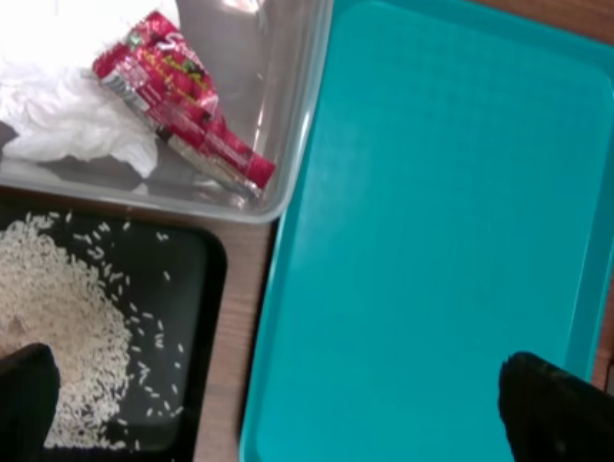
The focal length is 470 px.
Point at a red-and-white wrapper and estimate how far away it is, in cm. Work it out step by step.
Position in the image: (152, 69)
Endpoints: (165, 139), (215, 88)
Apparent size = √((215 - 165)² + (139 - 88)²) = 71 px
Real size ≈ 4.5 cm
Depth = focal length · real size / apparent size = 470 · 4.5 / 71 = 29.8 cm
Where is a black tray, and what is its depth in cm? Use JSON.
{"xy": [180, 298], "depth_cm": 34.3}
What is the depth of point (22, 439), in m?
0.083
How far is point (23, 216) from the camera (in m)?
0.317
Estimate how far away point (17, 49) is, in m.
0.288
